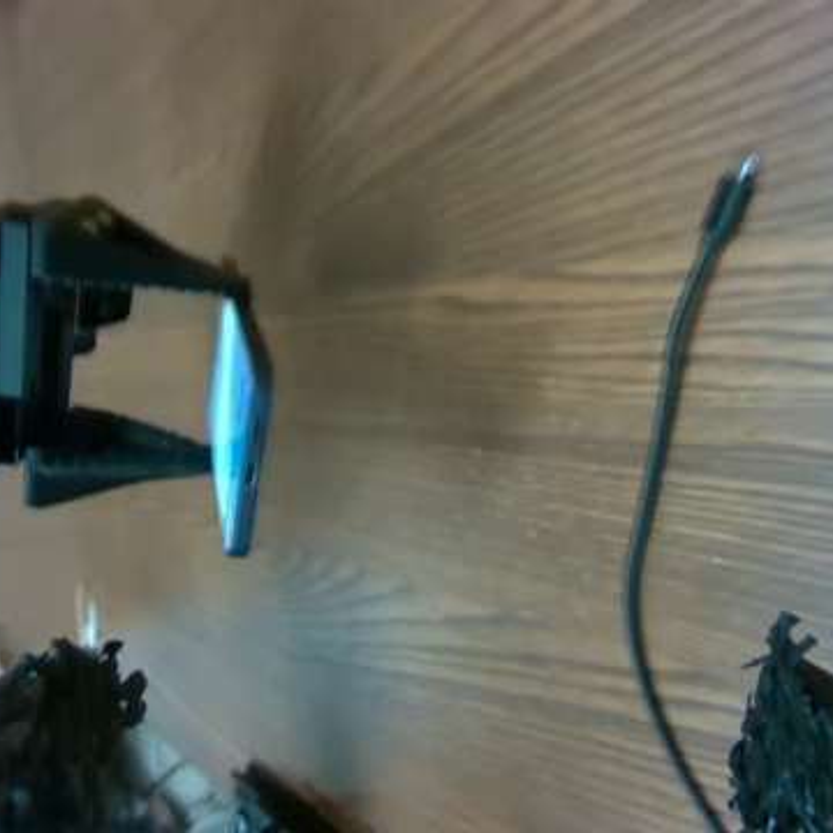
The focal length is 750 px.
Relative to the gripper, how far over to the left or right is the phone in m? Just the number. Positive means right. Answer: -0.066
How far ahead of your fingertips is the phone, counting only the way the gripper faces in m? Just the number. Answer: 0.158
